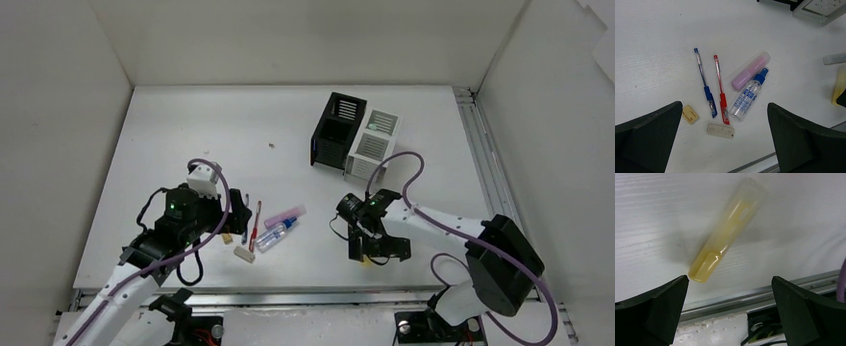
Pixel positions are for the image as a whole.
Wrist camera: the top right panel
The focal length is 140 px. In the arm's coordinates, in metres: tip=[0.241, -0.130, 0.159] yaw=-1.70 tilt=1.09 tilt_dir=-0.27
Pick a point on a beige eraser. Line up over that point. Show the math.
Beige eraser: at (690, 114)
Going straight down, the gripper lands at: (707, 109)
Offset right in the image: about -0.032 m
Offset up in the image: about -0.008 m
Image right, in the arm's axes = (cos(yaw), sin(yaw)) = (cos(-1.70), sin(-1.70)) = (-0.129, -0.992)
Image up, in the arm's axes = (-sin(yaw), cos(yaw)) = (0.992, -0.129)
Move = offset right * image right + offset up * image up = -0.032 * (-0.129, -0.992) + (-0.008) * (0.992, -0.129) = (-0.004, 0.033) m
New position = tip + move = (0.241, -0.130) + (-0.004, 0.033) = (0.237, -0.097) m
Distance to move = sqrt((-0.004)^2 + 0.033^2) = 0.033 m
Lined up already (within 0.02 m)? 0.033 >= 0.02, so no
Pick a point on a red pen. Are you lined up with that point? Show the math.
Red pen: at (720, 86)
Going straight down, the gripper lands at: (707, 109)
Offset right in the image: about 0.024 m
Offset up in the image: about 0.048 m
Image right, in the arm's axes = (cos(yaw), sin(yaw)) = (cos(-1.70), sin(-1.70)) = (-0.129, -0.992)
Image up, in the arm's axes = (-sin(yaw), cos(yaw)) = (0.992, -0.129)
Move = offset right * image right + offset up * image up = 0.024 * (-0.129, -0.992) + 0.048 * (0.992, -0.129) = (0.045, -0.030) m
New position = tip + move = (0.241, -0.130) + (0.045, -0.030) = (0.286, -0.160) m
Distance to move = sqrt(0.045^2 + (-0.030)^2) = 0.054 m
Lined up (within 0.02 m)? 0.054 >= 0.02, so no
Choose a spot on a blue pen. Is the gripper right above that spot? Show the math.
Blue pen: at (703, 83)
Going straight down, the gripper lands at: (707, 109)
Offset right in the image: about -0.010 m
Offset up in the image: about 0.054 m
Image right, in the arm's axes = (cos(yaw), sin(yaw)) = (cos(-1.70), sin(-1.70)) = (-0.129, -0.992)
Image up, in the arm's axes = (-sin(yaw), cos(yaw)) = (0.992, -0.129)
Move = offset right * image right + offset up * image up = -0.010 * (-0.129, -0.992) + 0.054 * (0.992, -0.129) = (0.055, 0.003) m
New position = tip + move = (0.241, -0.130) + (0.055, 0.003) = (0.296, -0.127) m
Distance to move = sqrt(0.055^2 + 0.003^2) = 0.055 m
Lined up (within 0.02 m)? 0.055 >= 0.02, so no
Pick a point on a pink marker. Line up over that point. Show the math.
Pink marker: at (750, 70)
Going straight down, the gripper lands at: (707, 109)
Offset right in the image: about 0.088 m
Offset up in the image: about 0.085 m
Image right, in the arm's axes = (cos(yaw), sin(yaw)) = (cos(-1.70), sin(-1.70)) = (-0.129, -0.992)
Image up, in the arm's axes = (-sin(yaw), cos(yaw)) = (0.992, -0.129)
Move = offset right * image right + offset up * image up = 0.088 * (-0.129, -0.992) + 0.085 * (0.992, -0.129) = (0.073, -0.098) m
New position = tip + move = (0.241, -0.130) + (0.073, -0.098) = (0.314, -0.228) m
Distance to move = sqrt(0.073^2 + (-0.098)^2) = 0.122 m
Lined up already (within 0.02 m)? 0.122 >= 0.02, so no
